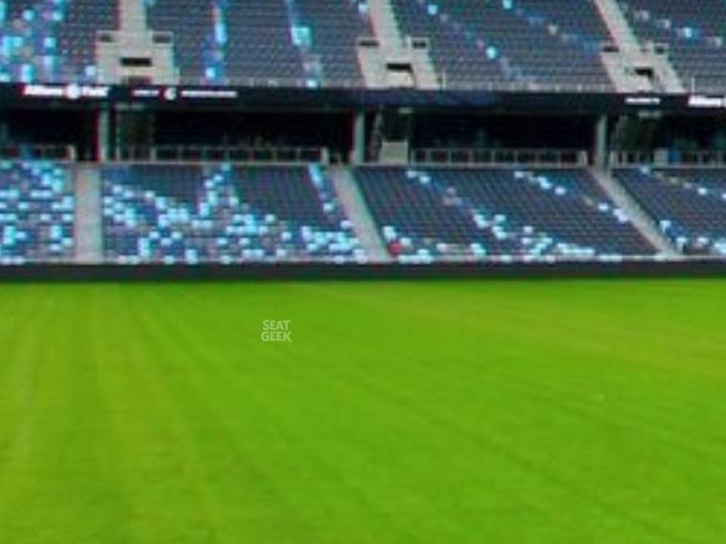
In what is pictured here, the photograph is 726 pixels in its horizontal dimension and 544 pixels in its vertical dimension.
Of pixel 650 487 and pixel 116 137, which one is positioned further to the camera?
pixel 116 137

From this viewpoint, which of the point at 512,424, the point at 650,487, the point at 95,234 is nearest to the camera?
the point at 650,487

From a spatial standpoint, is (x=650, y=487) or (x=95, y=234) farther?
(x=95, y=234)

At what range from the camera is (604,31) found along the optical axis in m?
56.4

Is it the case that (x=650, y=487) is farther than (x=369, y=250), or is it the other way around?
(x=369, y=250)

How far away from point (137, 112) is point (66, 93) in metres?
4.24

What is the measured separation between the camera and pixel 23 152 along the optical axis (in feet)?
180

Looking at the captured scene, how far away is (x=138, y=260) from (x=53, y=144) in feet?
36.3

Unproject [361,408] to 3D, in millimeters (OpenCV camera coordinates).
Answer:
(-5, 1289, 15134)

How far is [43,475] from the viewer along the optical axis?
37.8ft

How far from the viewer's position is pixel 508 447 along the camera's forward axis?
40.7 ft

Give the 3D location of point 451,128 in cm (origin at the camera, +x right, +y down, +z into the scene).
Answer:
(320, -512, 5677)

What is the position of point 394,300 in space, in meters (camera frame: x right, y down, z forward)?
(0.71, 0.62, 34.78)

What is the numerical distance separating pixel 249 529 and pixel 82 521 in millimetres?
1080

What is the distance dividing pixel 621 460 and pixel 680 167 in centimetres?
4551

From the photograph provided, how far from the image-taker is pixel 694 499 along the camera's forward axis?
9.97 meters

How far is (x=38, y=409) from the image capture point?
15.5m

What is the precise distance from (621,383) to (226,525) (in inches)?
335

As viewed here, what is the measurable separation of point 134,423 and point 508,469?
4.37 metres

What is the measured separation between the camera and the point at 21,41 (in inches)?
2105

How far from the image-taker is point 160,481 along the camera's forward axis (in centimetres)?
1117

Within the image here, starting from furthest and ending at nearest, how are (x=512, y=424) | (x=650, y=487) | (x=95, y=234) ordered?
(x=95, y=234) > (x=512, y=424) > (x=650, y=487)

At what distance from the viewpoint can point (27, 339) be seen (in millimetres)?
24381
